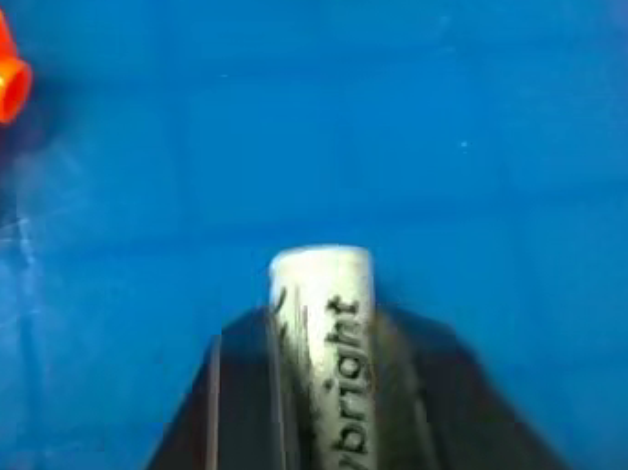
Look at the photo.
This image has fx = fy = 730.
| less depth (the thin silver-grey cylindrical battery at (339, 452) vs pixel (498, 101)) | the thin silver-grey cylindrical battery at (339, 452) |
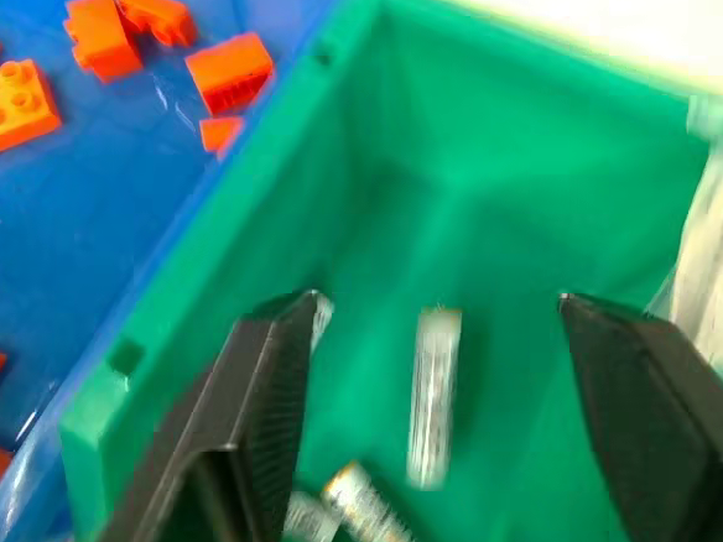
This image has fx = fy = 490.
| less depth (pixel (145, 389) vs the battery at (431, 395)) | pixel (145, 389) |
